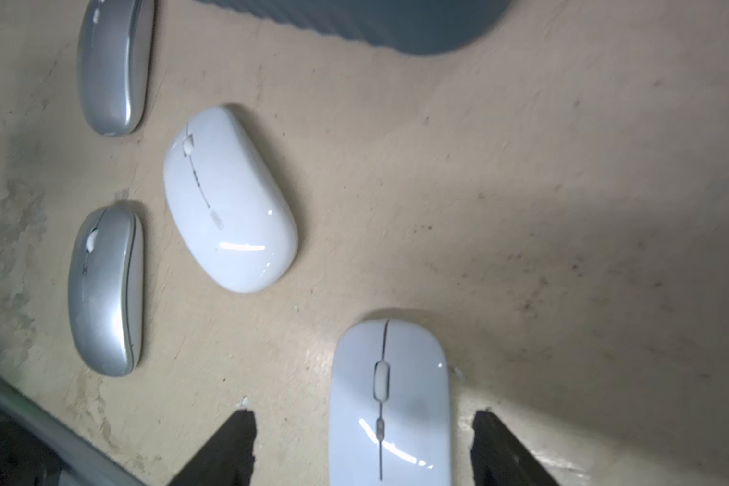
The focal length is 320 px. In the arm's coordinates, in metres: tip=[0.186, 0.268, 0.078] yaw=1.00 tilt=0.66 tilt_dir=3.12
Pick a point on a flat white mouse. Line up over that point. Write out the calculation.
Flat white mouse: pixel (389, 428)
Where the gripper would land: (407, 383)
Error right in the image ≈ -0.008 m
Error up in the image ≈ -0.018 m
Image right, in the arm's axes = (cos(yaw), sin(yaw)) = (cos(1.00), sin(1.00)) = (0.540, 0.841)
Image up, in the arm's axes = (-sin(yaw), cos(yaw)) = (-0.841, 0.540)
Move = error right × image right + error up × image up = -0.008 × (0.540, 0.841) + (-0.018) × (-0.841, 0.540) = (0.011, -0.016) m
Goal = tip + move = (0.186, 0.268) + (0.011, -0.016) = (0.197, 0.252) m
Distance to move = √(0.011² + (-0.016)²) = 0.019 m
Lined up before the move (within 0.02 m)? 0.019 < 0.02, so yes
